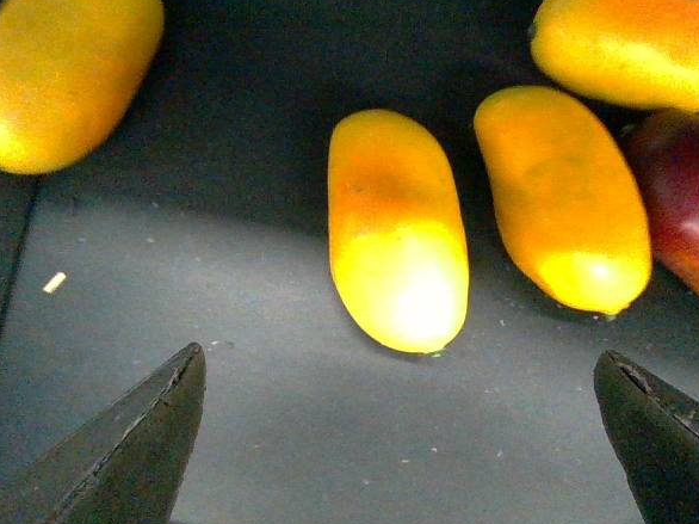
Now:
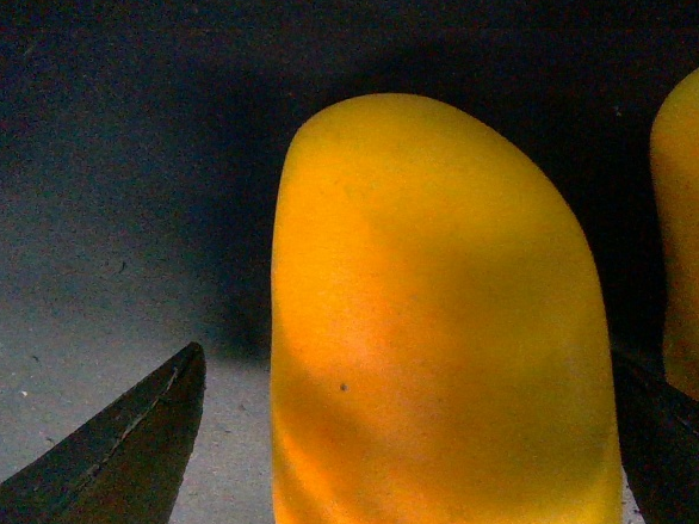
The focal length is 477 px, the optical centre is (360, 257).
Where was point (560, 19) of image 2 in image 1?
[440, 87]
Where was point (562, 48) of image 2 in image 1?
[442, 98]
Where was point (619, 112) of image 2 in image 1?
[469, 123]
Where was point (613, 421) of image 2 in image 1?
on the gripper
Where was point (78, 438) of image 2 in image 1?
on the gripper
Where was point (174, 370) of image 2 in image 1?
on the gripper
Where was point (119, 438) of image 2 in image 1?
on the gripper
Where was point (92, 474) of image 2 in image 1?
on the gripper
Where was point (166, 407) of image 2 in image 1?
on the gripper
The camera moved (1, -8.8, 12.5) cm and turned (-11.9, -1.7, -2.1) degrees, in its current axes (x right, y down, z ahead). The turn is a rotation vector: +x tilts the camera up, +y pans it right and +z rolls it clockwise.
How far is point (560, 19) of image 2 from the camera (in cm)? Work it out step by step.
Same point in image 1: (440, 87)
Lens distortion: small
Without the rotation = (440, 87) rotated by (11.9, 1.7, 2.1) degrees = (473, -33)
Parallax in x = 473 - 560 = -87 px
Pixels from centre = 473 - 360 = 113 px
Depth = (focal length * move right - pixels from centre * move ahead) / parallax = (477 * 1 - 113 * 12.5) / (-87) = (477 - 1412.5) / (-87) = -935.5 / (-87) = 10.8 cm
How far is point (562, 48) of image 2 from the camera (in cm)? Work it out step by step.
Same point in image 1: (442, 98)
Lens distortion: small
Without the rotation = (442, 98) rotated by (11.9, 1.7, 2.1) degrees = (474, -20)
Parallax in x = 474 - 562 = -88 px
Pixels from centre = 474 - 360 = 114 px
Depth = (focal length * move right - pixels from centre * move ahead) / parallax = (477 * 1 - 114 * 12.5) / (-88) = (477 - 1425) / (-88) = -948 / (-88) = 10.8 cm
